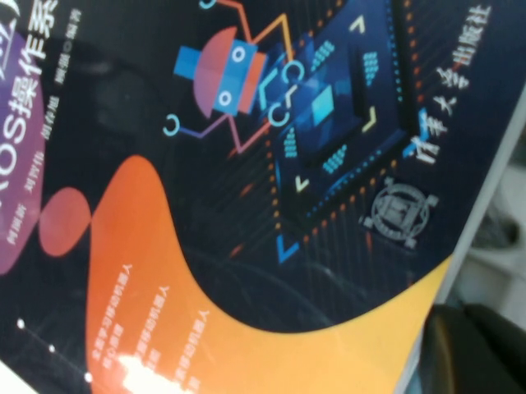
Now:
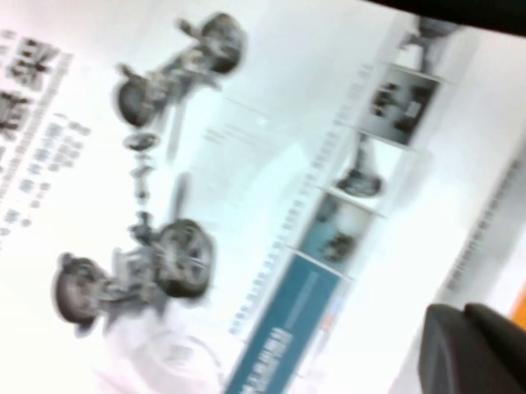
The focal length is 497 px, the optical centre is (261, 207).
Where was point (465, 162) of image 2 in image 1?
out of view
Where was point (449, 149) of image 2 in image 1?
out of view
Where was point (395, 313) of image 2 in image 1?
out of view
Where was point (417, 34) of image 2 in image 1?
out of view
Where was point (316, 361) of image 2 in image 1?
out of view
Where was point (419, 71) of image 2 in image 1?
out of view
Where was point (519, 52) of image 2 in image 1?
out of view
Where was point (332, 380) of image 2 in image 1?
out of view
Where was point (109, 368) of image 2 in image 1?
out of view
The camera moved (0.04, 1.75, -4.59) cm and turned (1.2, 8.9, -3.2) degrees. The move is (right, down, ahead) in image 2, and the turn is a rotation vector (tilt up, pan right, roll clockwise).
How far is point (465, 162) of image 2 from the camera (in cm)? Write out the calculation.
Same point in image 1: out of view, so can't triangulate
Depth by eye ≈ 16.8 cm
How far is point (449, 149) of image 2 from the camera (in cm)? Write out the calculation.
Same point in image 1: out of view, so can't triangulate
Depth by eye ≈ 17.1 cm
